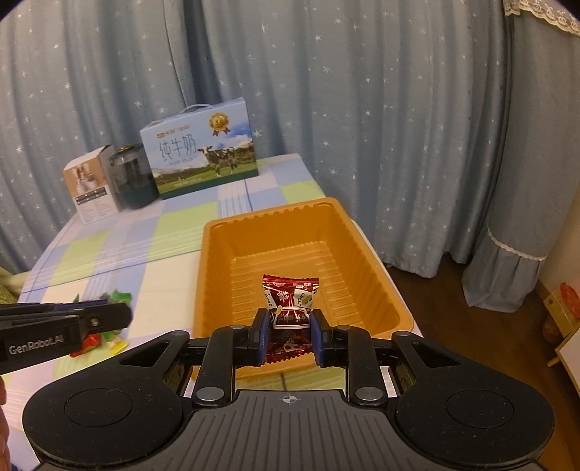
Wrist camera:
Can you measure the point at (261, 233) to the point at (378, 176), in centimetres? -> Approximately 82.2 cm.
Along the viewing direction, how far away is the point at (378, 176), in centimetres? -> 108.1 cm.
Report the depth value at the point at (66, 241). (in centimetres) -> Approximately 58.8 cm.
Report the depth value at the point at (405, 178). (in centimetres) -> About 107.8 cm.
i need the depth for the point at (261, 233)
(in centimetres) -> Estimated at 43.8 cm.
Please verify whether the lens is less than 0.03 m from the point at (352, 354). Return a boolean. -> false
